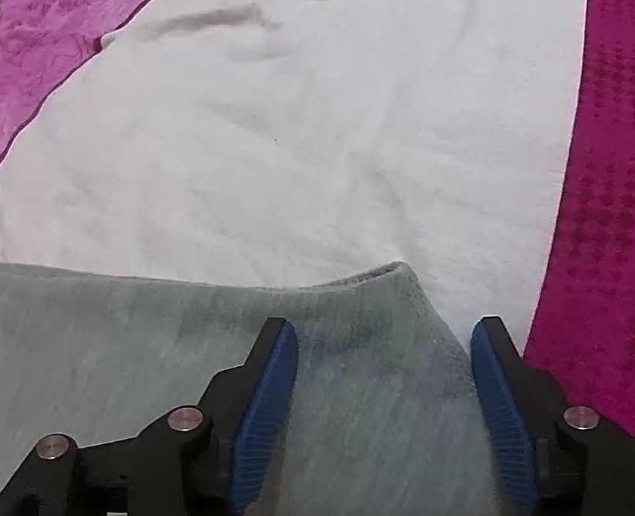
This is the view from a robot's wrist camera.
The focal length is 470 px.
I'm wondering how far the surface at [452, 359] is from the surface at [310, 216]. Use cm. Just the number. 6.4
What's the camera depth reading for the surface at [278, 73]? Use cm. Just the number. 18.2
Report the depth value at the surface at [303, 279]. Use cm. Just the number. 13.5
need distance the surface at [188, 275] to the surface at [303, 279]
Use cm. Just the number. 4.1
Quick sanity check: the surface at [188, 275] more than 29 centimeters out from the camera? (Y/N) N
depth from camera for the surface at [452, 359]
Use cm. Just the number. 10.1
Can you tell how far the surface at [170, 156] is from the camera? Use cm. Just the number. 17.8
